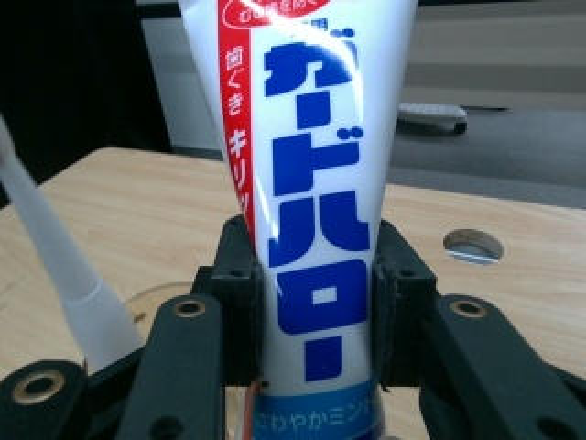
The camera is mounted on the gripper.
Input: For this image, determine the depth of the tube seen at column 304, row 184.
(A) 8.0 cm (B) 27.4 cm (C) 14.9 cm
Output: A
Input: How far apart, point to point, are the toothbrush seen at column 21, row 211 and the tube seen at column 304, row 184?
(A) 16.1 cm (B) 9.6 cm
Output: B
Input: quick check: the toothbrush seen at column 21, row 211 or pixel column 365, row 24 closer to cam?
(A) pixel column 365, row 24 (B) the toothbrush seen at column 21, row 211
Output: A
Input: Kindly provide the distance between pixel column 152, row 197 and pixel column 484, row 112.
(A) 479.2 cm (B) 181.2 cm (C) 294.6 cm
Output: B
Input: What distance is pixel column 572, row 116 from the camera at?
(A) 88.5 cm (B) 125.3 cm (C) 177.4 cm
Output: C
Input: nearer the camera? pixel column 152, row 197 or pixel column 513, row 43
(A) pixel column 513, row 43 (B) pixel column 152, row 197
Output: B
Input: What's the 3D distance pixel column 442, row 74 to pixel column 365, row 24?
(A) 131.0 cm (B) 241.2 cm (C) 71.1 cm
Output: A
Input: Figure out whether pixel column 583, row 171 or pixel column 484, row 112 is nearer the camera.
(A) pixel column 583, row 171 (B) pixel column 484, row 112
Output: A
